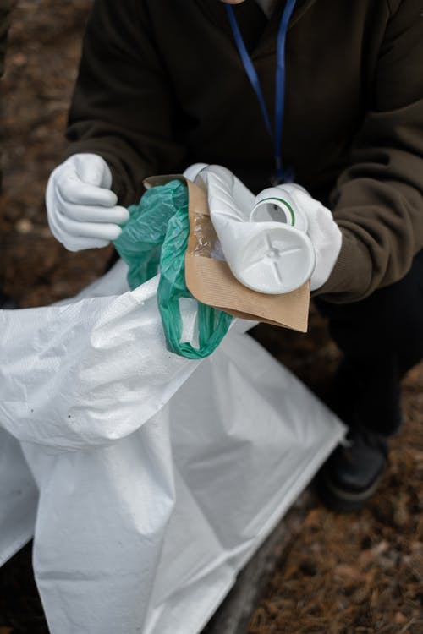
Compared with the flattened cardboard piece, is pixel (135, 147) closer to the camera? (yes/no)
No.
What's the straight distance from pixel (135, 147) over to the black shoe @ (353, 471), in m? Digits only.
0.60
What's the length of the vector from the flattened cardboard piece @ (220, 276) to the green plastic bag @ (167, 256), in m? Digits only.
0.07
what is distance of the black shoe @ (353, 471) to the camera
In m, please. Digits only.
1.50
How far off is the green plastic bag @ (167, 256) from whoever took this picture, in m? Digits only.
1.07
